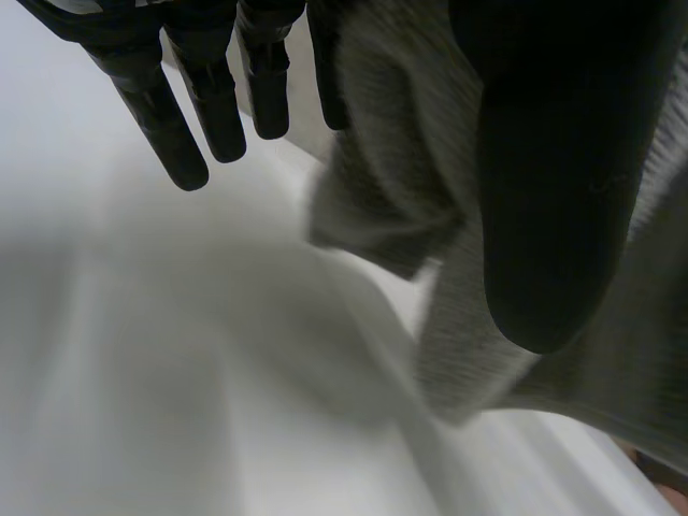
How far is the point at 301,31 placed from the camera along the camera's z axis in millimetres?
649

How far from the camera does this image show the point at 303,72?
68.7cm

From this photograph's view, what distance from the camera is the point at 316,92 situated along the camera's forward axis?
71.2 centimetres

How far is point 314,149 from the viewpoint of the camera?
774 millimetres

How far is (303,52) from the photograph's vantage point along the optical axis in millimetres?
668
